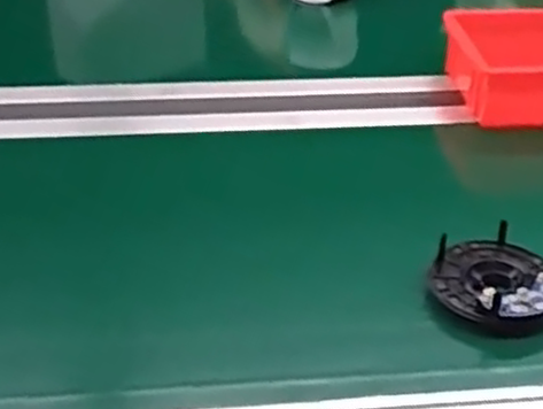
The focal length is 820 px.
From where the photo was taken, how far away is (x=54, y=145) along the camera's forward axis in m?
1.069

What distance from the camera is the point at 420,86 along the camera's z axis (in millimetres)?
1013

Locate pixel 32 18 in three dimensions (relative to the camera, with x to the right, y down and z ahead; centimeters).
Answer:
(-43.3, -33.7, 149.9)

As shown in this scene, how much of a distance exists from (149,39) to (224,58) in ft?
0.725

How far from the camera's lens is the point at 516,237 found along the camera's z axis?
43.56 inches

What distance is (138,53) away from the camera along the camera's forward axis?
1.675 metres

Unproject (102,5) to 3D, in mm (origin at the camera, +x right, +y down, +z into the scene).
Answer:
(-314, -372, 1533)

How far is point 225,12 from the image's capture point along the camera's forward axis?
173.6 centimetres

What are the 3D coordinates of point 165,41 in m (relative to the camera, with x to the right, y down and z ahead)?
(-0.214, -0.331, 1.666)

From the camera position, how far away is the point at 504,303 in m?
0.607

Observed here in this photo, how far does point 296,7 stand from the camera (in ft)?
4.311

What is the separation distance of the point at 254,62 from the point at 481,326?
56.99 inches

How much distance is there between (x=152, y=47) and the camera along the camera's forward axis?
1.667 meters

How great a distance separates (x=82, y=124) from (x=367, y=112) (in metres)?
0.347

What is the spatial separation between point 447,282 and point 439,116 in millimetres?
333

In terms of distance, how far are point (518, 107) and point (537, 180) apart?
0.656 feet

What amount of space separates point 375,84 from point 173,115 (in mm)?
257

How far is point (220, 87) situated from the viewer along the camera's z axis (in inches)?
40.74
